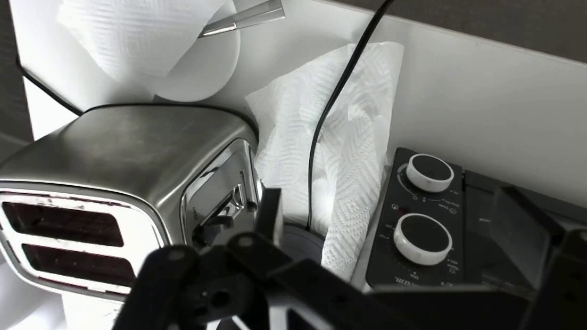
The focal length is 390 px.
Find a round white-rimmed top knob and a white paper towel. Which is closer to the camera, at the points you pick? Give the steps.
Round white-rimmed top knob: at (423, 239), depth ≈ 28.6 cm
White paper towel: at (288, 104), depth ≈ 41.4 cm
Depths: 28.6 < 41.4
Closer to the camera: round white-rimmed top knob
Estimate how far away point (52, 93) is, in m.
0.538
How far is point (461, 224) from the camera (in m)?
0.336
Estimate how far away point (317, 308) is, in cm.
8.2
